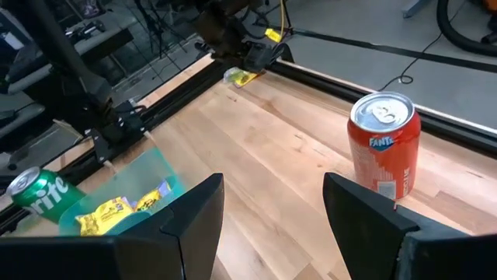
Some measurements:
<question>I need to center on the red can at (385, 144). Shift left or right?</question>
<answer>The answer is right.</answer>
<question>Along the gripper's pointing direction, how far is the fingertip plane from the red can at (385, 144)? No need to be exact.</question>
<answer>0.12 metres more.</answer>
